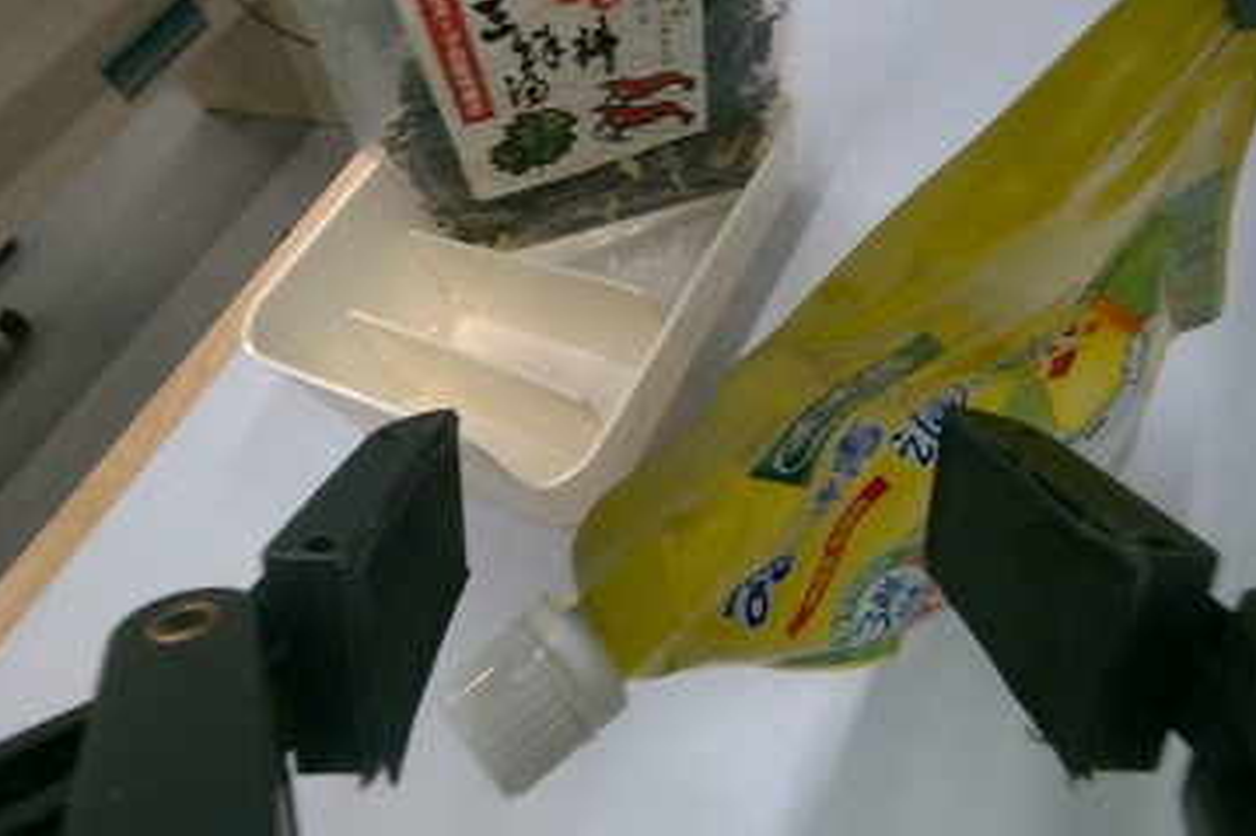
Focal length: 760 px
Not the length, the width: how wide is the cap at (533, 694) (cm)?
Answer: 2.1 cm
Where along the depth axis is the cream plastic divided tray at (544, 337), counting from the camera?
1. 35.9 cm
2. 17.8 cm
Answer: 1
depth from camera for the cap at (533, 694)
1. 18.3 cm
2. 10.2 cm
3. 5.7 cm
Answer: 2
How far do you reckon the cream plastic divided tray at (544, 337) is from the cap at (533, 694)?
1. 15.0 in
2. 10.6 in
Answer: 2
